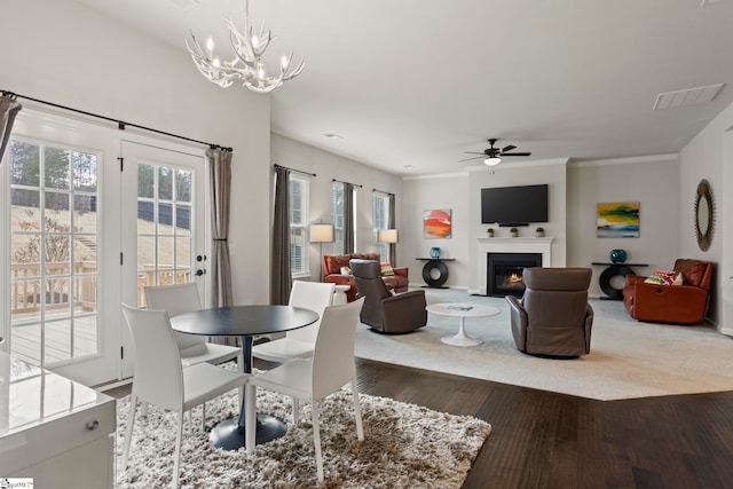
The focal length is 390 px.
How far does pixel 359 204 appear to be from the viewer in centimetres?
865

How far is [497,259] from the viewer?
8.90m

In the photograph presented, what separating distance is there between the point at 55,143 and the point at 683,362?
5.98 m

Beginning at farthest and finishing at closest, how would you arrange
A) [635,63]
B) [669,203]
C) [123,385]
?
[669,203] → [635,63] → [123,385]

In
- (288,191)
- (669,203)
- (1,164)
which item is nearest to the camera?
(1,164)

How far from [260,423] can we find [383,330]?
2667 millimetres

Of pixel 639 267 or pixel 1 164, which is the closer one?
pixel 1 164

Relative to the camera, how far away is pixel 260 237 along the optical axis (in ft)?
15.1

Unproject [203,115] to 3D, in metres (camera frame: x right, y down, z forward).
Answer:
(-1.64, -1.30, 3.93)

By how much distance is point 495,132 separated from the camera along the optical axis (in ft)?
20.7

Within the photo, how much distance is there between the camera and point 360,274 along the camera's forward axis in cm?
518

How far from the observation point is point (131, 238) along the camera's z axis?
3357 millimetres

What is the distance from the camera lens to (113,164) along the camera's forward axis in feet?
10.6

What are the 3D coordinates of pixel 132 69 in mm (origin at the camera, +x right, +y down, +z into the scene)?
(-1994, -1492, 3332)

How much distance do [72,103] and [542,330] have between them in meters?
4.63

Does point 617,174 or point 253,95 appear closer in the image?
point 253,95

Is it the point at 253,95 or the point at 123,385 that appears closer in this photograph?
the point at 123,385

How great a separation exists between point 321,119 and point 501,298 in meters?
5.50

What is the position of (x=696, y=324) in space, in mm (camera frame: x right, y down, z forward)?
(4851, 1177, 5746)

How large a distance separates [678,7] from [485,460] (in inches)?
138

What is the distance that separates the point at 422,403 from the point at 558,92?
3.90m

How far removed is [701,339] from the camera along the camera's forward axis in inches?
194

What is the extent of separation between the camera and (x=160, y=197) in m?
3.62
